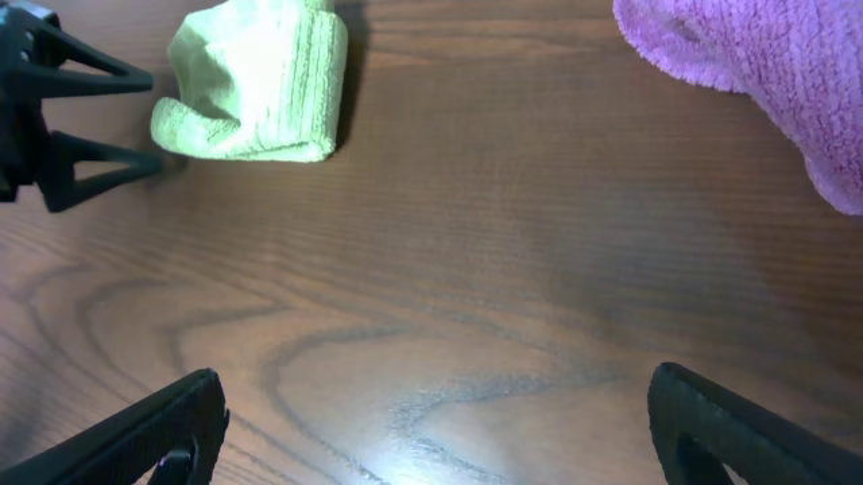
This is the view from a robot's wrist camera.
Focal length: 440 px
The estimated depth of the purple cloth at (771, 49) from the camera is 15.5 centimetres.
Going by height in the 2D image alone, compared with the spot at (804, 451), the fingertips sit higher.
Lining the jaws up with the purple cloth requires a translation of 12.2 centimetres to the right and 6.9 centimetres up.
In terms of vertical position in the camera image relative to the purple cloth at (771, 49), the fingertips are further down.
